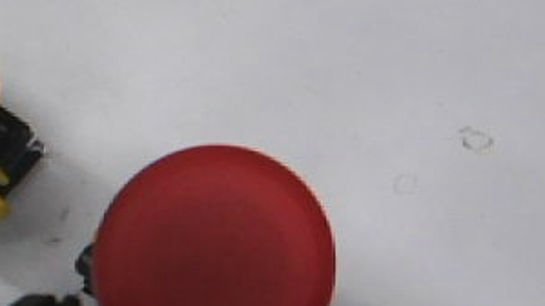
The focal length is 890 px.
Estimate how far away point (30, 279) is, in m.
0.204
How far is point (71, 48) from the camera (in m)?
0.215
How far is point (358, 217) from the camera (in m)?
0.225
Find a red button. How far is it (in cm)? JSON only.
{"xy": [214, 243], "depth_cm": 14.1}
